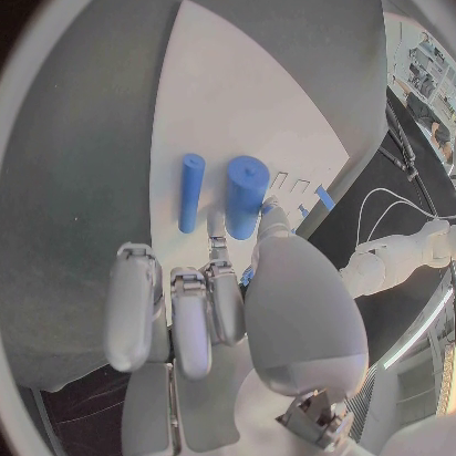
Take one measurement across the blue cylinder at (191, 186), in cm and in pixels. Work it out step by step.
Actual size: about 4.9 cm
Edges: (188, 233), (194, 154)
Size in the image = sqrt((194 - 188)^2 + (233 - 154)^2) = 79 px
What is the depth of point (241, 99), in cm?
7.6
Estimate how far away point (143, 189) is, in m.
0.080
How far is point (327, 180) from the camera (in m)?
0.292
